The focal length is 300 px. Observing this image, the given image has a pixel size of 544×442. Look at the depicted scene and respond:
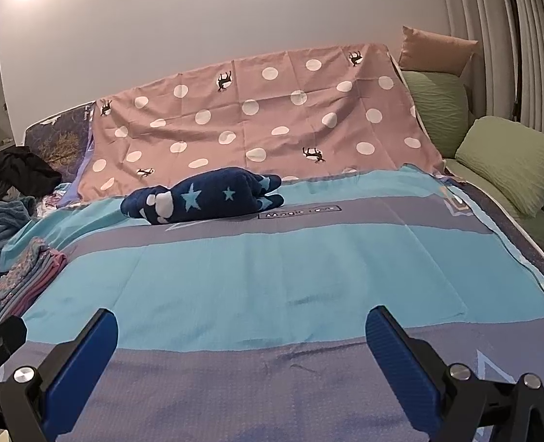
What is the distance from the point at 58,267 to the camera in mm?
517

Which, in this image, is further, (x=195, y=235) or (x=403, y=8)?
(x=403, y=8)

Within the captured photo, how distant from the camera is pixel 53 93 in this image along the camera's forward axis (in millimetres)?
1275

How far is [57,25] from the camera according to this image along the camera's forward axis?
1.120 m

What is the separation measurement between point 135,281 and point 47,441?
429 mm

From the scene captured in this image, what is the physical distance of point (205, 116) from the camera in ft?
3.877

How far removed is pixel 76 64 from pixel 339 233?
163.9 cm

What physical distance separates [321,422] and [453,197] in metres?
0.664

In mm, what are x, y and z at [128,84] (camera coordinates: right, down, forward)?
(-711, -699, 1278)

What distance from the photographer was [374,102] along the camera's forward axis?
1130 millimetres

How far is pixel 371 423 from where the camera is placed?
0.205 m

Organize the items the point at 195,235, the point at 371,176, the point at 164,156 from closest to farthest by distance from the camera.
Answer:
the point at 195,235, the point at 371,176, the point at 164,156

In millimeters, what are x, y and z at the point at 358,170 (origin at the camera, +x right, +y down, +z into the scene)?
(285, -166, 945)

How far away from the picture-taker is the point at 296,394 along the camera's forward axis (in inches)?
9.68

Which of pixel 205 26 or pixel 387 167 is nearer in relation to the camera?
pixel 387 167

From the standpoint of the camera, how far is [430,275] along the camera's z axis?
0.389m

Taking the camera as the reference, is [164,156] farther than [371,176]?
Yes

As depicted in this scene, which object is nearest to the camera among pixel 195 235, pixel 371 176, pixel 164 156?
pixel 195 235

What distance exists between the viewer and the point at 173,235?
0.555 m

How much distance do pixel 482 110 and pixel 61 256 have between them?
1767 millimetres

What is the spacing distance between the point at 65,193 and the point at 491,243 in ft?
4.640

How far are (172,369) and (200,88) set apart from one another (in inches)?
47.48

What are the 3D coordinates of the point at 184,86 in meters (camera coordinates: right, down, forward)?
(-0.382, -0.610, 1.214)
